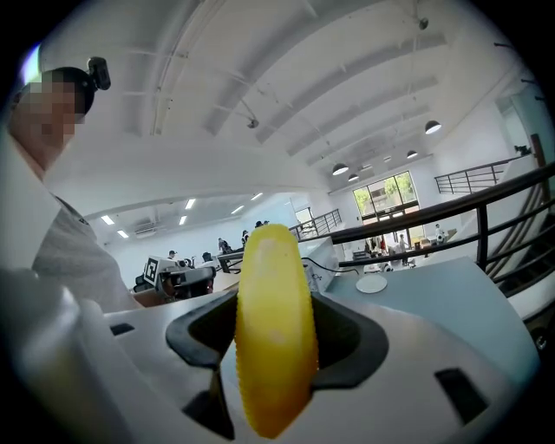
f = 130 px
Along the viewing direction, how far away is the surface at (x=350, y=284), in centimetres? Round it. 62
Along the viewing direction, how far away is the corn cob at (x=270, y=330), in centimetres? Round it. 8
Along the viewing direction, how far away is the plate at (x=372, y=284), in centimetres? Round it. 53
Along the viewing direction, how far away is the surface at (x=283, y=305), in centimetres? Round it. 9
Along the viewing direction, how far away is the surface at (x=216, y=208), in centimetres? Round it. 558
Along the viewing direction, how far away is the surface at (x=288, y=222), in centimetres? Round it. 584
